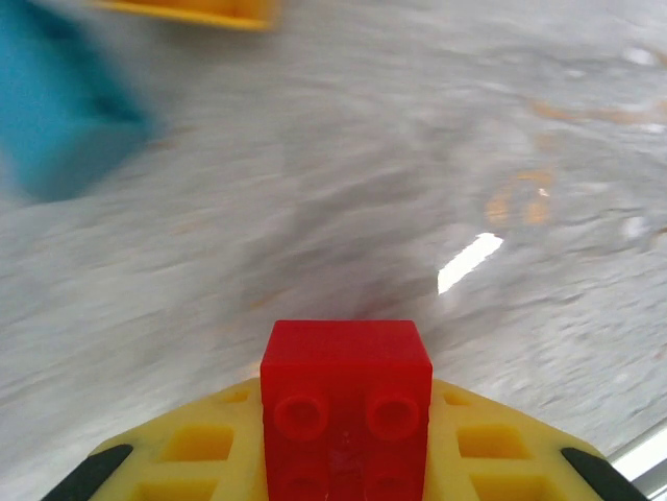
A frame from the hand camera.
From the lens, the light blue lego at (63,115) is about 72 millimeters away.
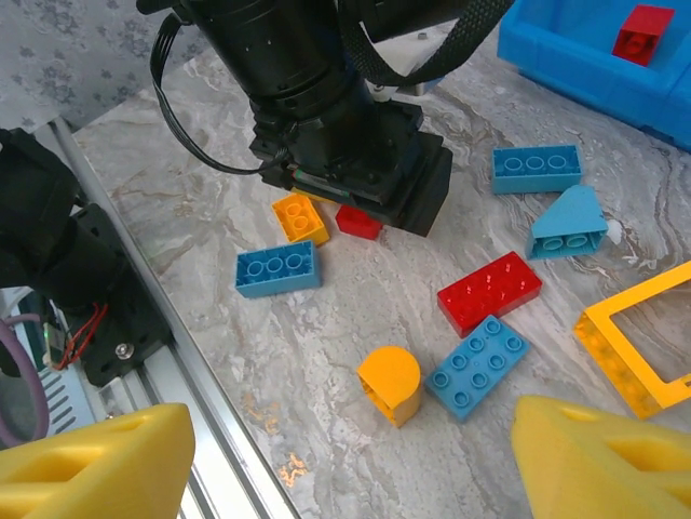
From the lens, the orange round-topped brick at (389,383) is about 237 millimeters away.
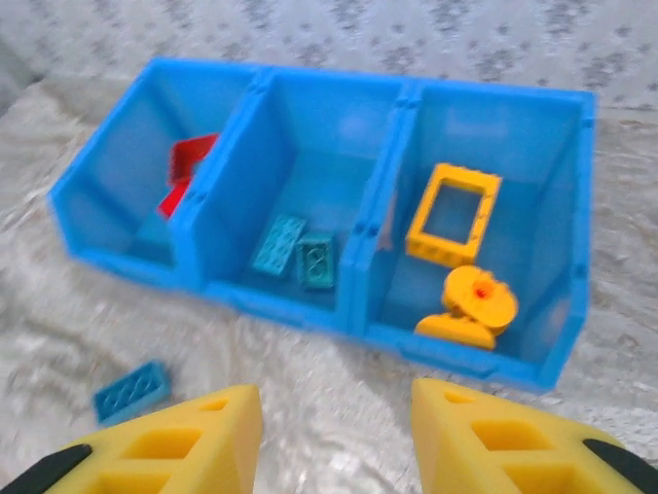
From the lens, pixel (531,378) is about 284 millimeters away.
